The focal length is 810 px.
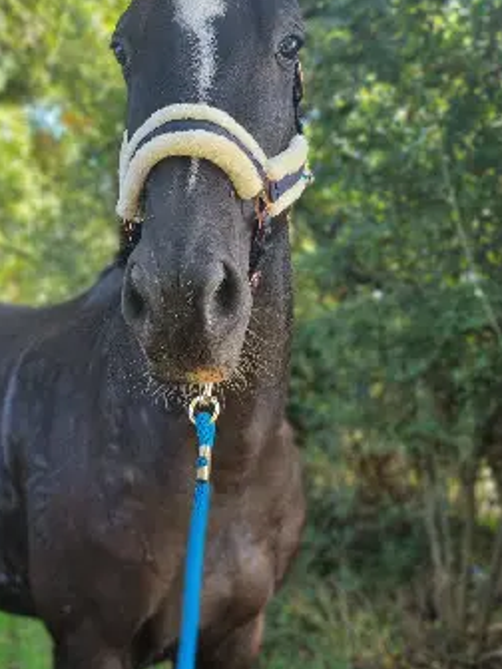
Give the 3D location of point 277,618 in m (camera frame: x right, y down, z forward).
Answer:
(0.16, 1.70, 4.79)

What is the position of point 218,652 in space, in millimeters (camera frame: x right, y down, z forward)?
(-85, 811, 2036)

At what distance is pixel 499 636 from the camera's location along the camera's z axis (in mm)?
3775

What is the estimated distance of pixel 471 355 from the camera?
12.1 ft

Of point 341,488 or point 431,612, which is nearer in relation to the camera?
point 431,612

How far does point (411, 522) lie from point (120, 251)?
12.2 feet

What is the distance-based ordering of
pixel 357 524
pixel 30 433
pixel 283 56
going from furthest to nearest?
pixel 357 524
pixel 30 433
pixel 283 56

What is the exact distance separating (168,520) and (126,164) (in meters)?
0.78

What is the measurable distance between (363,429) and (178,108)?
336cm

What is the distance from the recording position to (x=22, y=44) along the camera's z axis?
9.90 m

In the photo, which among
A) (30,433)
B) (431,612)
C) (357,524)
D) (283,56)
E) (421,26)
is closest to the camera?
(283,56)

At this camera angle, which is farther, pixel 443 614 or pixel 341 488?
pixel 341 488

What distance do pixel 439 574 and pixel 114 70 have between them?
4328 mm

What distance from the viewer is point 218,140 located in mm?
1379

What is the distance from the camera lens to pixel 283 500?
79.2 inches

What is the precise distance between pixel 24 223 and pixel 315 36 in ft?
21.7

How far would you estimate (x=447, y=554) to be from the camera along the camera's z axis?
4.21 m

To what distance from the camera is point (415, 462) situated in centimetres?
454

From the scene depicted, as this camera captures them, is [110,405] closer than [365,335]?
Yes

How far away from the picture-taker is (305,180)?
5.58ft

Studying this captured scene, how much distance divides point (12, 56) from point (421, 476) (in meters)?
8.17

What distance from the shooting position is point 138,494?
1.79 m

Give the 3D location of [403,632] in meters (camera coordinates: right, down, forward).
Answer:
(0.75, 1.47, 3.98)
